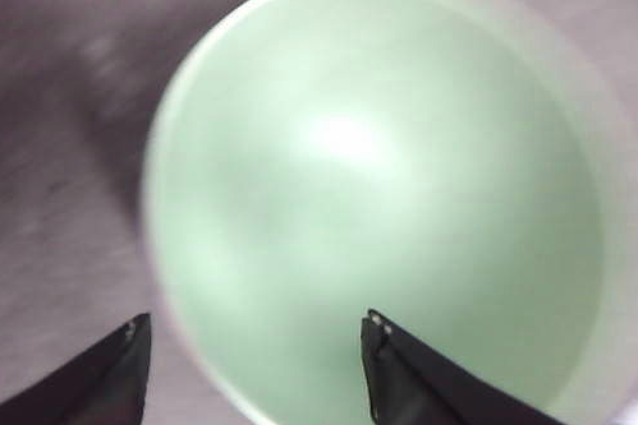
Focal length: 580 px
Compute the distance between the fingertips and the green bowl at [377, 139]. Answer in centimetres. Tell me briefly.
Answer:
My estimate: 14.4 cm.
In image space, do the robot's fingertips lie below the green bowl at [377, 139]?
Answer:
Yes.
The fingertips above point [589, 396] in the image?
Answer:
Yes.
